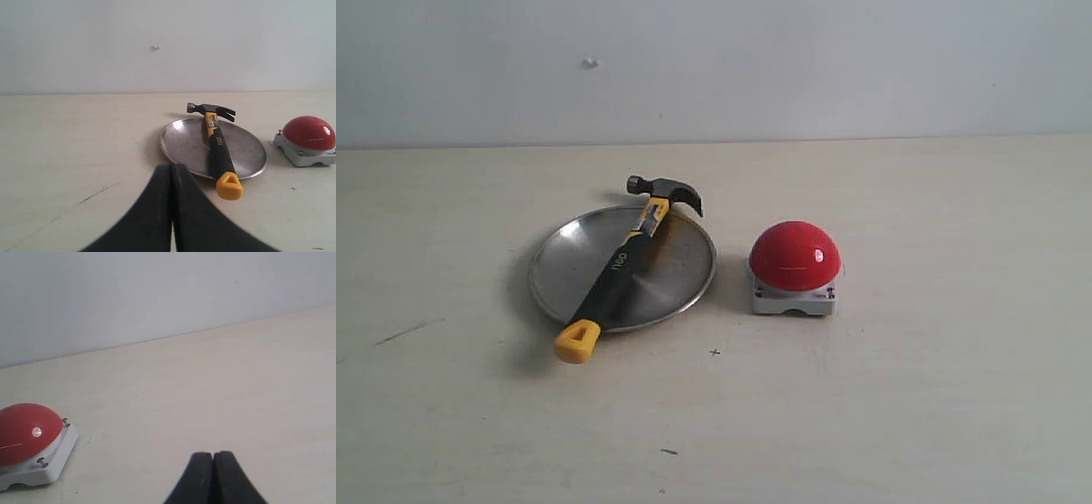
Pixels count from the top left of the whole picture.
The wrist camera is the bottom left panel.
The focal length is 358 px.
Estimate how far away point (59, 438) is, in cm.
40.3
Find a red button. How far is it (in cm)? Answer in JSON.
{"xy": [18, 434], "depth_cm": 37.7}
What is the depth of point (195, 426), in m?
0.436
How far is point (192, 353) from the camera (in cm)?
61.3
